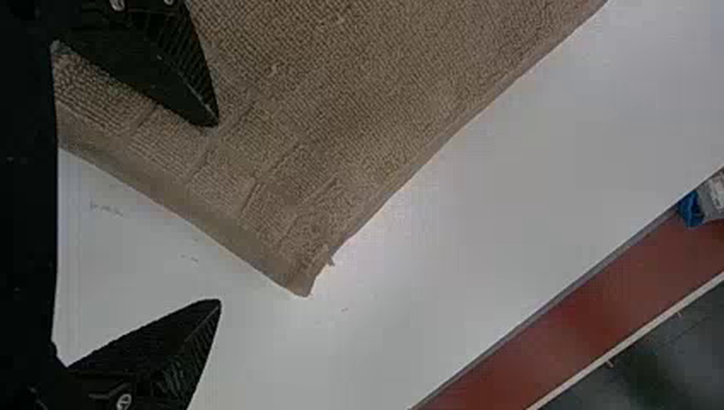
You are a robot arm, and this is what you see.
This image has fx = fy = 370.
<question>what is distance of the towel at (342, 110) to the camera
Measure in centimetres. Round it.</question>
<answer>~19 cm.</answer>
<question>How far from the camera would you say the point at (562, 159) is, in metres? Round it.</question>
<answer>~0.24 m.</answer>
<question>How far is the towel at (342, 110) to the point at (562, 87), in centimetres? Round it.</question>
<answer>~13 cm.</answer>
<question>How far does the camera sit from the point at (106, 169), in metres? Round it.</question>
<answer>~0.17 m.</answer>
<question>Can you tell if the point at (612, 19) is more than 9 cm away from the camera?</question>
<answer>Yes.</answer>
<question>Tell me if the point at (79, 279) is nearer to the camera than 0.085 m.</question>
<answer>No.</answer>
